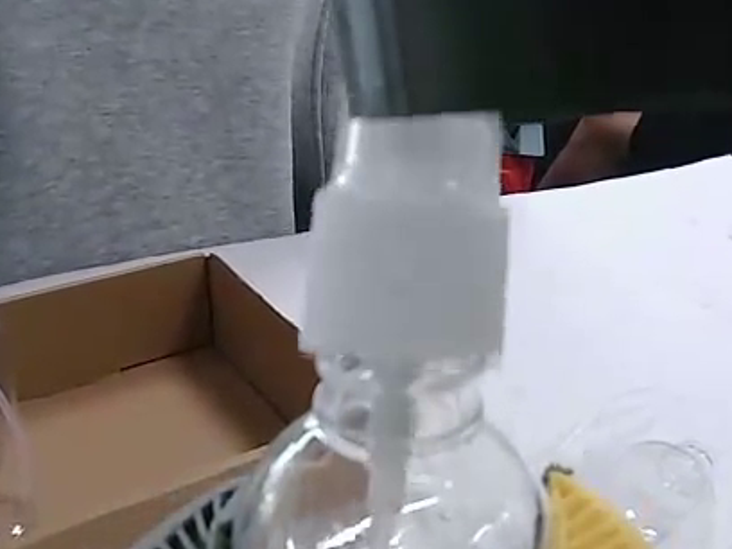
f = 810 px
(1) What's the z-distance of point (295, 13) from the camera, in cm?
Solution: 47.7 cm
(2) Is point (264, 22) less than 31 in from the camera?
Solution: yes
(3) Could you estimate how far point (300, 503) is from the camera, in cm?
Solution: 10.2 cm
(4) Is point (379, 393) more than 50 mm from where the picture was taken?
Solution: yes
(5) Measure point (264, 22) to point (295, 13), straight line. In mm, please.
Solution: 21 mm
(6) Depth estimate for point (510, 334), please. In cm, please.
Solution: 44.3 cm
